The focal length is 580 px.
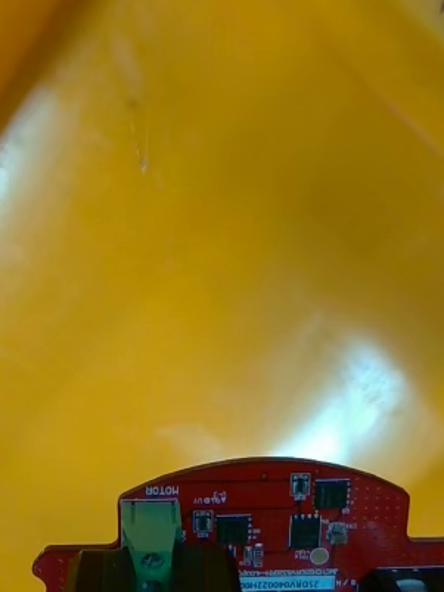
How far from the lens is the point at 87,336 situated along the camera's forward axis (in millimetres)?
214

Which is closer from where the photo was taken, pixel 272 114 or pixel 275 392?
pixel 272 114

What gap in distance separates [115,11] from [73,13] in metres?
0.013

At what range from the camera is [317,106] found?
0.626 feet

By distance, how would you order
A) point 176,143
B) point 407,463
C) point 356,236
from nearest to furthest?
point 176,143 → point 356,236 → point 407,463

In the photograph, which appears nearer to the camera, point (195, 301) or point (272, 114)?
point (272, 114)

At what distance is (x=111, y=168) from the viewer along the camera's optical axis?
19.0cm

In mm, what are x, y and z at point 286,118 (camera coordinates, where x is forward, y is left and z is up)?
(191, -21, 58)

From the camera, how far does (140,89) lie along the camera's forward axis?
0.181m

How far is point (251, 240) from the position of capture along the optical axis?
0.678 ft

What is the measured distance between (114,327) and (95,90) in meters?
0.084

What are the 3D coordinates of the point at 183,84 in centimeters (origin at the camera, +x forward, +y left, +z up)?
(18.3, 1.2, 6.7)

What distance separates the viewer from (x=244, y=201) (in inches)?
7.89

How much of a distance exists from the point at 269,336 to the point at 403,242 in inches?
2.31

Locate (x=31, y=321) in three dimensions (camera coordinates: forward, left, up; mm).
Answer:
(209, 70, -10)

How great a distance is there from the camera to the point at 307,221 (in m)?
0.206

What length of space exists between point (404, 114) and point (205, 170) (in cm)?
6.7

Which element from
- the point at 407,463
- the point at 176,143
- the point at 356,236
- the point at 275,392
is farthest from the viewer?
the point at 407,463

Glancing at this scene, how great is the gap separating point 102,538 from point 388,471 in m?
0.129

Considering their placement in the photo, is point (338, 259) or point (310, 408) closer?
point (338, 259)

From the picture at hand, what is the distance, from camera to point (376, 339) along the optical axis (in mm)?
229

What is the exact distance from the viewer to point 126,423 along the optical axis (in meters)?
0.232

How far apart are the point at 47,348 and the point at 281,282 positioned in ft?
0.296
